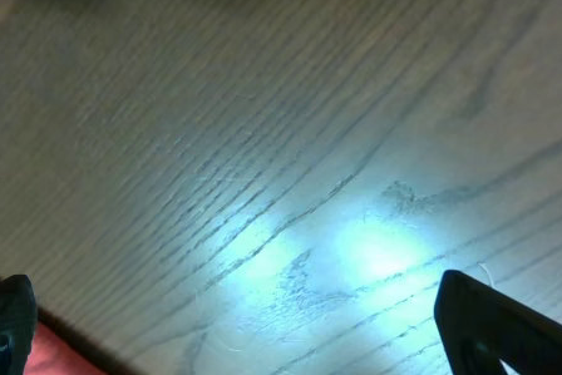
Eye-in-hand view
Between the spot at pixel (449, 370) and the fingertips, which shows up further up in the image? the fingertips
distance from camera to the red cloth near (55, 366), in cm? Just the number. 23.6
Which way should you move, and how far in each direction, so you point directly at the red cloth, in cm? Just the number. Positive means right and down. [-10.4, 13.8]
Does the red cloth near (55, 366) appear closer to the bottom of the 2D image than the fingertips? yes
